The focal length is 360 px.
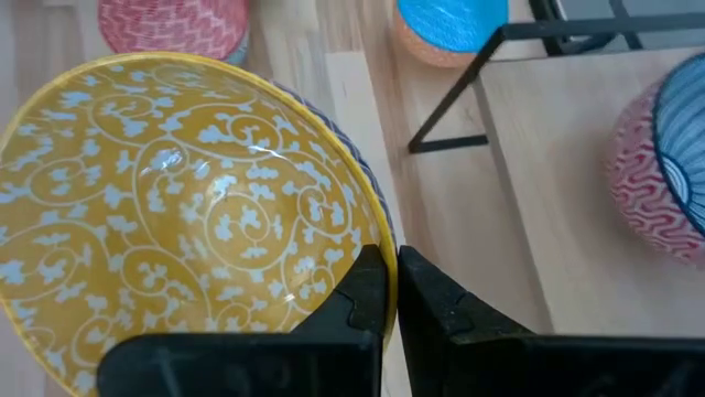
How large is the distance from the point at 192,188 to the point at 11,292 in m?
0.06

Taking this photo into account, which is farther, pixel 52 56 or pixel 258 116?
pixel 52 56

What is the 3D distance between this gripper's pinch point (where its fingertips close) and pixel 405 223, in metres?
0.25

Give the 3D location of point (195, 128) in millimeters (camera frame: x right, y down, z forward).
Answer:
(-58, -26, 127)

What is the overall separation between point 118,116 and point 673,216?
23.4 centimetres

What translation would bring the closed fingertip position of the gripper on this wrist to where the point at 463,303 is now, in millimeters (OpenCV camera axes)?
(10, 1, -41)

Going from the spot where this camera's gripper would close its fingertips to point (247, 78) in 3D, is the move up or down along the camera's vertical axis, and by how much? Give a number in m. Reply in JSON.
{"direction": "up", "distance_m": 0.052}

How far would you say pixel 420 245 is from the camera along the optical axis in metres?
0.35

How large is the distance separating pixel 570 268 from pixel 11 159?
25.4cm

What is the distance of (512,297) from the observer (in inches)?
14.00

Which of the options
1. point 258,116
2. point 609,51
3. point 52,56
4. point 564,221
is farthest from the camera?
point 52,56

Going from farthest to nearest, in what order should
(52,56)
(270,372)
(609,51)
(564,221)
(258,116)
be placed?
(52,56), (609,51), (564,221), (258,116), (270,372)

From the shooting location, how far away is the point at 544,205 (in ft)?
0.70

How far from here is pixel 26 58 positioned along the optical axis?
0.34m

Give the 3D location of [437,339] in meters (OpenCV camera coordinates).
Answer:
(0.014, 0.024, 0.062)

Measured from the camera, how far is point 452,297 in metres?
0.07

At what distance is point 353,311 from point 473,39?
354 millimetres

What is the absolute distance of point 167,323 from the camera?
0.440ft

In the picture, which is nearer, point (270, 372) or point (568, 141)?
point (270, 372)

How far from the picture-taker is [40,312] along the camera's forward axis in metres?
0.12

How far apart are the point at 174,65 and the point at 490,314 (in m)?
0.10

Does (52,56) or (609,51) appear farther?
(52,56)

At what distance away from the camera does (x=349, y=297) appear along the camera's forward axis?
0.07m

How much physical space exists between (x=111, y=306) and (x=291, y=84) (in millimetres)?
296

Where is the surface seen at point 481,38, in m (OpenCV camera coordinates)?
(0.123, -0.160, 0.349)

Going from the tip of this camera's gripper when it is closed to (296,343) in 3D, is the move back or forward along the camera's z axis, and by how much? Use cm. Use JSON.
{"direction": "back", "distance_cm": 7.5}

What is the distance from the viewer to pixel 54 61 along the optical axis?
34.3 cm
